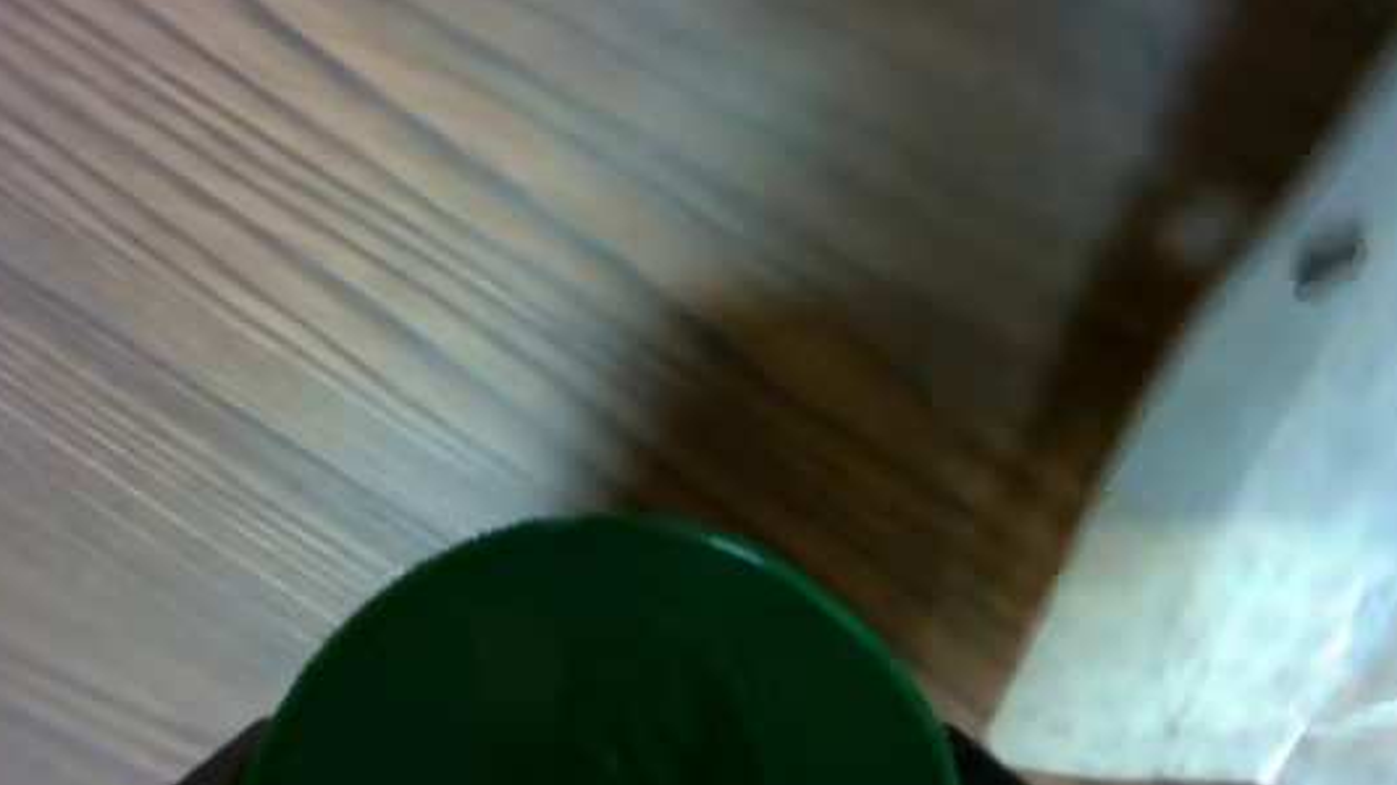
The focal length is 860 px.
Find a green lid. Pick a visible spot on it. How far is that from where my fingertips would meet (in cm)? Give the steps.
Where the fingertips would meet: pixel (628, 768), depth: about 9.5 cm
Green lid: pixel (605, 739), depth: about 7.0 cm
Ahead = object depth - fingertip depth = 7.0 - 9.5 = -2.5 cm
Right of the fingertips: about -0.2 cm
Down from the fingertips: about -1.2 cm
Total distance = sqrt(ahead^2 + right^2 + down^2) = sqrt((-2.5)^2 + (-0.2)^2 + (-1.2)^2) = 2.8 cm
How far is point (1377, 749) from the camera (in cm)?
11.6
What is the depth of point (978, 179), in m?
0.11
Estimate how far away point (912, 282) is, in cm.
11.7
